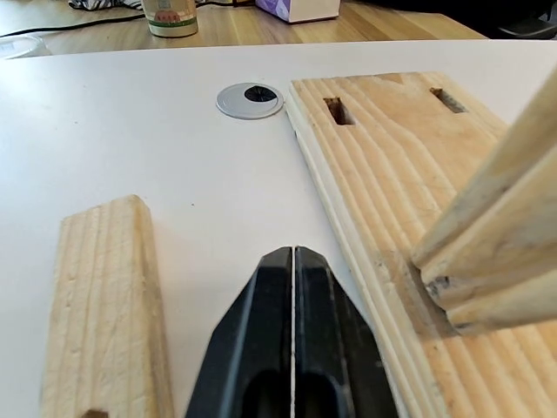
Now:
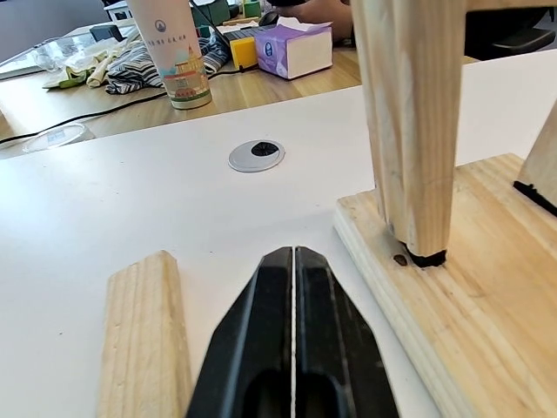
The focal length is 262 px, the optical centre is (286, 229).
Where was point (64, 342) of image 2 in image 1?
[4, 294]
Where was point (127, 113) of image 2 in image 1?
[94, 33]
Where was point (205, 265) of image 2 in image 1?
[186, 218]
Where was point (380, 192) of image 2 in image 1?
moved
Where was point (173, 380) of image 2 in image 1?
[145, 349]
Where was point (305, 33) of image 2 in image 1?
out of view
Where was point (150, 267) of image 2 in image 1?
[118, 213]
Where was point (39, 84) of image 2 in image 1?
out of view
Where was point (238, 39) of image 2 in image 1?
out of view
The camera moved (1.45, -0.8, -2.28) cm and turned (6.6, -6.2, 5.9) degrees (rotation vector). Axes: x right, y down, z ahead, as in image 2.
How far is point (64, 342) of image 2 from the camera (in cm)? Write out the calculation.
Match in image 1: (4, 294)
Lens distortion: small
Corrected for the turn = (4, 294) rotated by (-6.6, 6.2, -5.9) degrees = (58, 345)
Disparity in x = 58 - 64 = -6 px, too small to triangulate
Depth by eye ~ 15.2 cm
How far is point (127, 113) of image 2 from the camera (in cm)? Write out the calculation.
Match in image 1: (94, 33)
Lens distortion: small
Corrected for the turn = (94, 33) rotated by (-6.6, 6.2, -5.9) degrees = (131, 104)
Disparity in y = 104 - 113 = -9 px, too small to triangulate
Depth by eye ~ 42.7 cm
